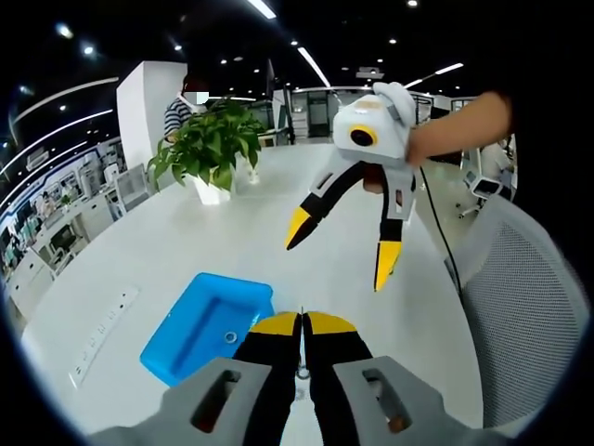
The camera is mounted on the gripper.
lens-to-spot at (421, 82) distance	3.7 meters.
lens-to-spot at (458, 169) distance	3.6 meters.
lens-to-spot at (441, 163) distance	3.9 meters.
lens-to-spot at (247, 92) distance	4.5 meters.
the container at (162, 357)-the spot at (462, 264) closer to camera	The container at (162, 357).
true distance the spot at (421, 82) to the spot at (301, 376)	6.6 meters.
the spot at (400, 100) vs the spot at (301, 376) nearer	The spot at (400, 100).
